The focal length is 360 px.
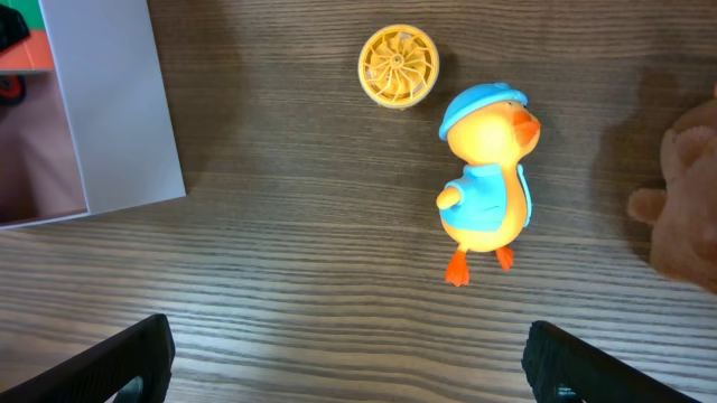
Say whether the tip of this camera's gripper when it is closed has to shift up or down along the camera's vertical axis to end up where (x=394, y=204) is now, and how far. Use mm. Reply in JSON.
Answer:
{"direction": "up", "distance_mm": 32}

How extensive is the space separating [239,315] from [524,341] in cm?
22.5

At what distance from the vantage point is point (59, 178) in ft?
1.009

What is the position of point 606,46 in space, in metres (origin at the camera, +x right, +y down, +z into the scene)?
(0.164, -0.100, 0.234)

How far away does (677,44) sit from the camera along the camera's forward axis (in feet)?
0.749

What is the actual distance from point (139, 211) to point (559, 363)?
317mm

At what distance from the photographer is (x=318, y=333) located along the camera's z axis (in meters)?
0.292

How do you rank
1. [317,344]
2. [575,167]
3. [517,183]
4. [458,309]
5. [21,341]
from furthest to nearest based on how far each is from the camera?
[21,341], [317,344], [458,309], [575,167], [517,183]

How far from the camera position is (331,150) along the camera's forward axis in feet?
0.887

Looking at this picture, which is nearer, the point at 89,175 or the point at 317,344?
the point at 89,175

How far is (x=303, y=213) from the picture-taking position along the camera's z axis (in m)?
0.280

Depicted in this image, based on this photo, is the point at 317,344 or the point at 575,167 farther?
the point at 317,344

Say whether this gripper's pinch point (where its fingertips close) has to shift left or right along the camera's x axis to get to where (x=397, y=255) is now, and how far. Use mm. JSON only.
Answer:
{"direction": "right", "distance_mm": 32}

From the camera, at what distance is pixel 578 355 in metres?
0.073

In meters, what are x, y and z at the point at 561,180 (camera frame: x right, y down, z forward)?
(0.143, -0.013, 0.249)

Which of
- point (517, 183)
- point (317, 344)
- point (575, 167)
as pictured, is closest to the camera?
point (517, 183)

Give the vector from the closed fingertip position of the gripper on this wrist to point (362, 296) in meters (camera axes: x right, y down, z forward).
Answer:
(0.006, 0.040, 0.187)

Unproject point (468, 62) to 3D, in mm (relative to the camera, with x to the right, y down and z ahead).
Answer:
(78, -95, 248)

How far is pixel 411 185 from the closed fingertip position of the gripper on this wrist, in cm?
18.1

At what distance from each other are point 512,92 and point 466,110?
28 millimetres

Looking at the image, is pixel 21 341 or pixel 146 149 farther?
pixel 21 341

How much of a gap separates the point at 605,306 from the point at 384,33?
0.243 metres

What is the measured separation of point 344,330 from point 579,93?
9.48 inches

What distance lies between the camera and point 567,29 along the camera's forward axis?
236 mm

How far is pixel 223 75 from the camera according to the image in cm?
27.5

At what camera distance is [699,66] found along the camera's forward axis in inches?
8.98

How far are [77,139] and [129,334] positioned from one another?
0.188m
